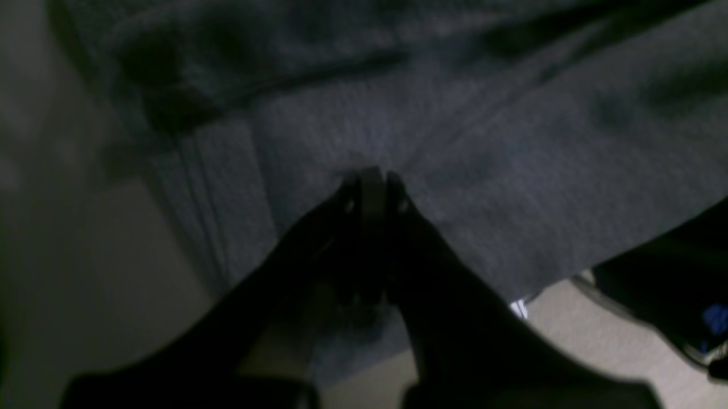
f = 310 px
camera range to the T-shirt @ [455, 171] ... 0.15 meters.
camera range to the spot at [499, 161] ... 0.15 meters.
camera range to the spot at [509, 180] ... 0.15 meters.
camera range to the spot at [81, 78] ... 0.14 meters.
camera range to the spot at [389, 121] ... 0.14 meters.
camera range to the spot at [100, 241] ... 0.14 meters.
